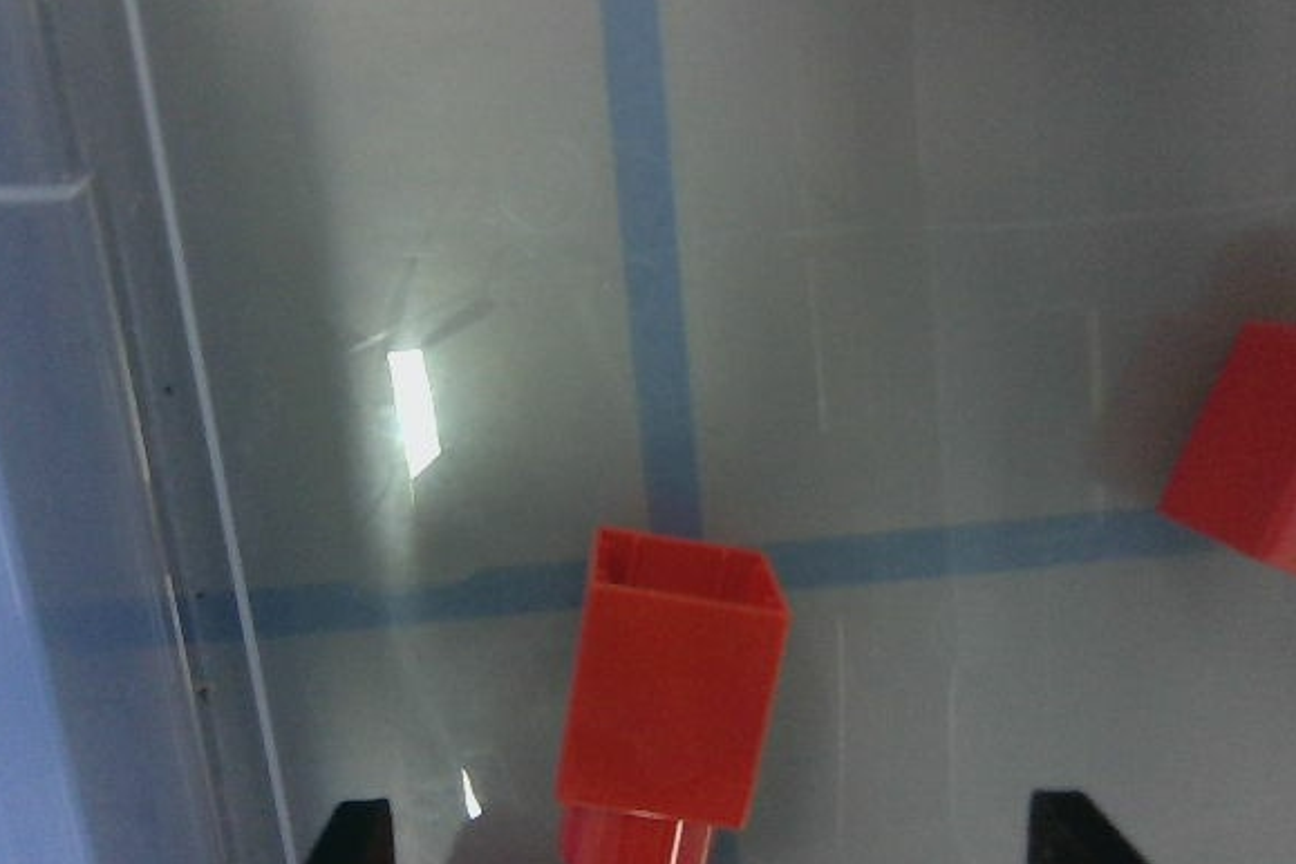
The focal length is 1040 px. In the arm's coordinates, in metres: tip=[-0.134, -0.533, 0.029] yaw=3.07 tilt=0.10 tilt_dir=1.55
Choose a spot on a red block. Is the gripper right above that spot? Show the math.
Red block: pixel (665, 701)
Going straight down, the gripper lands at: (701, 799)
Error right in the image: about -0.006 m
Error up in the image: about 0.016 m
Image right, in the arm's axes = (cos(yaw), sin(yaw)) = (cos(3.07), sin(3.07)) = (-0.997, 0.072)
Image up, in the arm's axes = (-sin(yaw), cos(yaw)) = (-0.072, -0.997)
Move = error right * image right + error up * image up = -0.006 * (-0.997, 0.072) + 0.016 * (-0.072, -0.997) = (0.005, -0.016) m
Target = tip + move = (-0.134, -0.533) + (0.005, -0.016) = (-0.129, -0.549) m
Distance to move = sqrt(0.005^2 + (-0.016)^2) = 0.017 m
Lined up (within 0.02 m)? 0.017 < 0.02, so yes
